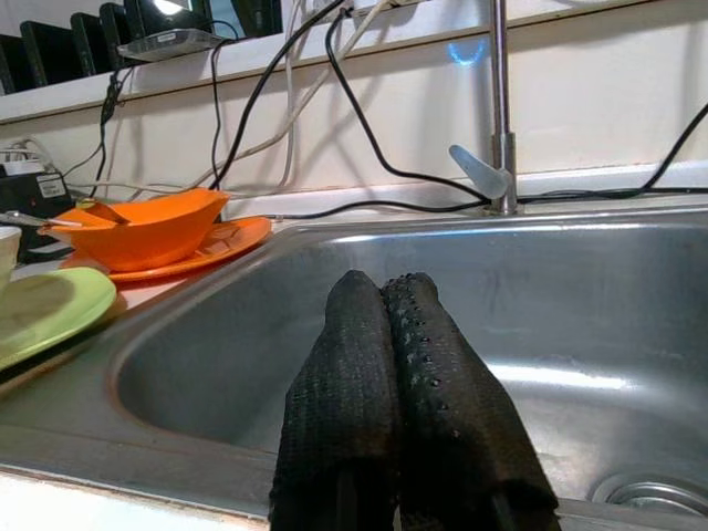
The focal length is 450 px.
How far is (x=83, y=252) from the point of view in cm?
43.9

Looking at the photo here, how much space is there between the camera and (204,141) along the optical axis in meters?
0.658

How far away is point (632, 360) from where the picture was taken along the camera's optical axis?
0.438m

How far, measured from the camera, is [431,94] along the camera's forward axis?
53.9 cm

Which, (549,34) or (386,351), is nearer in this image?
(386,351)

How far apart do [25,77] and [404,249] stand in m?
0.783

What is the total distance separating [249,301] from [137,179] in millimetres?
425

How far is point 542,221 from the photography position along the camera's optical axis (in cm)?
45.9

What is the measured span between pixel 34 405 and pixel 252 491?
14.9 cm

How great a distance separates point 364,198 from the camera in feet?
1.980

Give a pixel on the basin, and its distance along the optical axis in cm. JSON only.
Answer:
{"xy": [620, 322], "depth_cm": 43.8}

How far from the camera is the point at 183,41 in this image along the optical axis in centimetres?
55.3

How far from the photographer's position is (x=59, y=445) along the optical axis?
184 mm

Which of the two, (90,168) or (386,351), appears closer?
(386,351)

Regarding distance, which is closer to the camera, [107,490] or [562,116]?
[107,490]

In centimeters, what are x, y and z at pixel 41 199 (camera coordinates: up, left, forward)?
(9.8, 49.4, 69.8)

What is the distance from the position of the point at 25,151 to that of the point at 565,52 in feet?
2.847

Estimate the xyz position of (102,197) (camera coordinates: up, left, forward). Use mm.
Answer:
(109, 428, 753)
